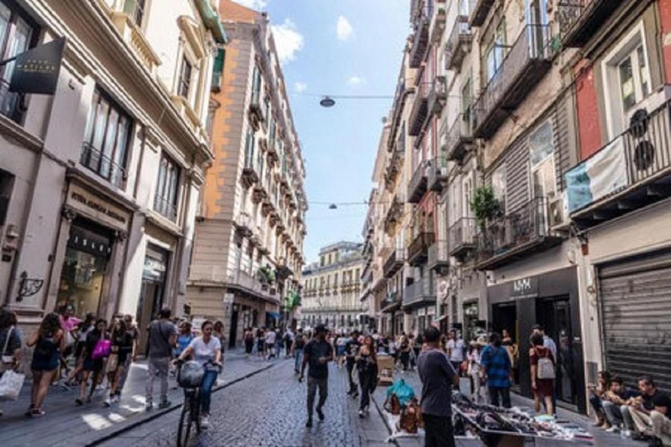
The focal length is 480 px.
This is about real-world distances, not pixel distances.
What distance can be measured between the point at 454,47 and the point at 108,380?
687 inches

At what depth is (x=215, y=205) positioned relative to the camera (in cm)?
2608

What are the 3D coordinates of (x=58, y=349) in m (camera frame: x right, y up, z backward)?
(-4.39, -2.00, -7.55)

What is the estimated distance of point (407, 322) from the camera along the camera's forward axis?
109 feet

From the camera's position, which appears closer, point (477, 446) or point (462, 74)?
point (477, 446)

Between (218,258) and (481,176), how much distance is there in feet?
48.3

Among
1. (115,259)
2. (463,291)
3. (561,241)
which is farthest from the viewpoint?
(463,291)

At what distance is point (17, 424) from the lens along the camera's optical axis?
21.7 ft

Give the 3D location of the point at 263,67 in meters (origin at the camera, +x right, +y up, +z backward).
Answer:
(-4.84, 10.50, -31.95)

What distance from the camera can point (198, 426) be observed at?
7.04m

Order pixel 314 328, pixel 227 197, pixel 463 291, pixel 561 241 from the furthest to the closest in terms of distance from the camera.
pixel 227 197
pixel 463 291
pixel 561 241
pixel 314 328

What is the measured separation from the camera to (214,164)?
26.6 metres

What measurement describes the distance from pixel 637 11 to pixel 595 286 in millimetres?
5291

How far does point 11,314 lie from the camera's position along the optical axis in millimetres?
7172

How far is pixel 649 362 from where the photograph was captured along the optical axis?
819 centimetres

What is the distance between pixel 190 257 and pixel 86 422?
14.4m

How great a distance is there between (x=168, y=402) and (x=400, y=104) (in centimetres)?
3258

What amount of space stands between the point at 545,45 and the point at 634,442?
913 cm

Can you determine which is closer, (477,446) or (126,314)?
(477,446)

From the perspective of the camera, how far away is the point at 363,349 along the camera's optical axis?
1045 cm

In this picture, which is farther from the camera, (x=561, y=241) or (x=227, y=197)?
(x=227, y=197)

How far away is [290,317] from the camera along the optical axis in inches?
2361

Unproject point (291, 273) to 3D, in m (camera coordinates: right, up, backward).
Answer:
(-4.81, -5.41, -51.69)
